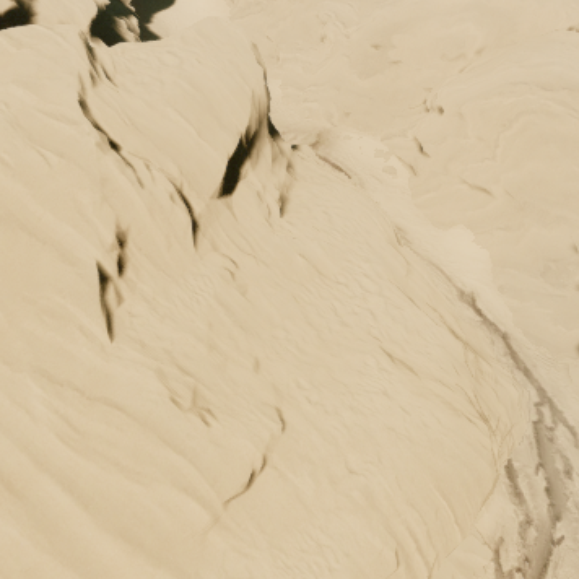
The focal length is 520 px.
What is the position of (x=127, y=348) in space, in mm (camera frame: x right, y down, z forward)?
(-4259, 1495, 13269)

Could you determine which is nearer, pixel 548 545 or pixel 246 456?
pixel 246 456

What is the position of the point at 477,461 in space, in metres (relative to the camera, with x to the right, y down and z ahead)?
(5.22, 4.80, 16.35)

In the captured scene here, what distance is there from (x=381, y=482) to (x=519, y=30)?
31398 millimetres

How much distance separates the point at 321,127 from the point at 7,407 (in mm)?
32391

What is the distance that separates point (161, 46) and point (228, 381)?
536 inches

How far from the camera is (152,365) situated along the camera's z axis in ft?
43.1

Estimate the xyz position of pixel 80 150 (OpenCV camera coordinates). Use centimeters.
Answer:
(-612, -406, 1415)

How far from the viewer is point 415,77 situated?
37295 mm

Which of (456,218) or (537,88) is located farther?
(456,218)

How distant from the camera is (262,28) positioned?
4482 centimetres

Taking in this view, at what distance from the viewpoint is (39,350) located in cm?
1292

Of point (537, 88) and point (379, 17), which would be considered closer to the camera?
point (537, 88)

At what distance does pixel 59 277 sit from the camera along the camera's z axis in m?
13.4

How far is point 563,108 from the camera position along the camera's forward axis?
2949 cm

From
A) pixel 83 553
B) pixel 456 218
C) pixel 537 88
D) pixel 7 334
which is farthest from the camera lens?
pixel 456 218

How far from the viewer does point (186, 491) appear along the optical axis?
11.9 meters

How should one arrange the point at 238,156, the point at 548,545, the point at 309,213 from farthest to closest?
the point at 548,545 → the point at 309,213 → the point at 238,156

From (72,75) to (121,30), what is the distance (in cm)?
2221

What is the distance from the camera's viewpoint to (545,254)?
2997 cm

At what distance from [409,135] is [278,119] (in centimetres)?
954

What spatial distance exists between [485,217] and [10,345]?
1092 inches

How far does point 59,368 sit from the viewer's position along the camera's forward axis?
12.7 metres
